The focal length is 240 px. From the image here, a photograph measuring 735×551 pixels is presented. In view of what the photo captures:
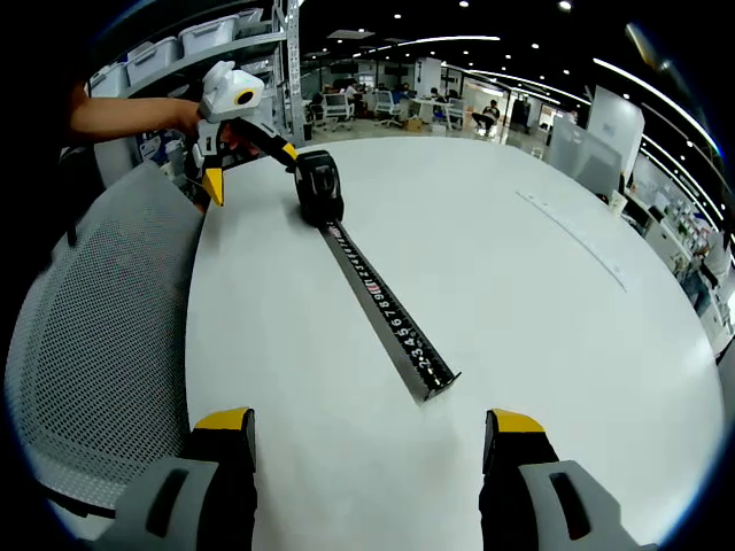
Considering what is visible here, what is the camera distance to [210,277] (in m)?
0.225

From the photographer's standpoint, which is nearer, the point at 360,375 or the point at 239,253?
the point at 360,375

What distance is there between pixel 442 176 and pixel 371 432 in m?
0.437

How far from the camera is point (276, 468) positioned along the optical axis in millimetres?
117

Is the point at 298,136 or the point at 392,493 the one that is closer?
the point at 392,493

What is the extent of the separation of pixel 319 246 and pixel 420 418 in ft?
0.647

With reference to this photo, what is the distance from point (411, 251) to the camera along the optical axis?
0.839 ft

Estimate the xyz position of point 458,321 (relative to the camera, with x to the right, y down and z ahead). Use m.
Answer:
(0.074, 0.026, 0.198)

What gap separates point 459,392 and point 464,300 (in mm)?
89

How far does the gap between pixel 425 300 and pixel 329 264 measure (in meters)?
0.100

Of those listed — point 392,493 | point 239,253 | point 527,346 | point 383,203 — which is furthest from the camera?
point 383,203

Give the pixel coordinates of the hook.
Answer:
(442, 385)

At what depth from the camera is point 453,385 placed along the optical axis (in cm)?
16.1

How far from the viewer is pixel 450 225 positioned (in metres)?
0.295

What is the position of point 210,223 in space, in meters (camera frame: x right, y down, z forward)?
(-0.251, -0.106, 0.308)

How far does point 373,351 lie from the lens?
179 millimetres

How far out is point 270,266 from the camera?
0.773 feet

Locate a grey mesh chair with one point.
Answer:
[93, 346]

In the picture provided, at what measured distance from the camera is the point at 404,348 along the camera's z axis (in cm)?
16.6
